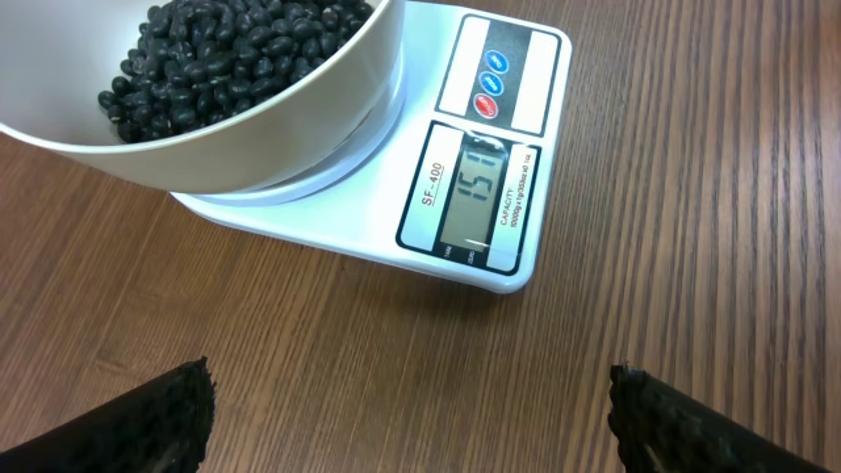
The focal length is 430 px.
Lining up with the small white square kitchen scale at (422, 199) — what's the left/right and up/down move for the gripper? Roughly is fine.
right by 0 millimetres / up by 1 millimetre

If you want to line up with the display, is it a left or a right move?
right

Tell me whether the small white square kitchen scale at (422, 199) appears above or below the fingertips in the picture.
above

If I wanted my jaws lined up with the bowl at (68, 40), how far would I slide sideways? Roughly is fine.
left by 160 millimetres

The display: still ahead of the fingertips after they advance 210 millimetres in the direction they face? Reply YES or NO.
NO

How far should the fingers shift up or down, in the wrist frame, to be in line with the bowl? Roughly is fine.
up by 68 millimetres

